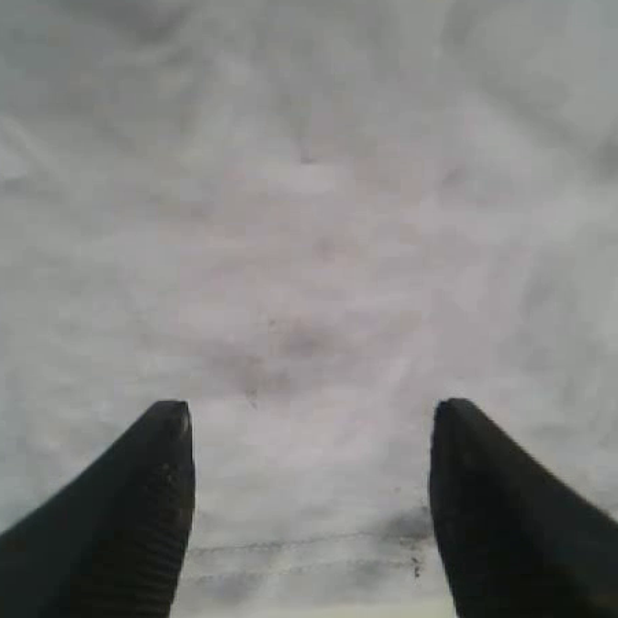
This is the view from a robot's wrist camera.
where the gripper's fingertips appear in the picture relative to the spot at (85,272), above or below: below
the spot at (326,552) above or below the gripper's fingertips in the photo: below
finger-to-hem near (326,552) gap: 2.9 inches
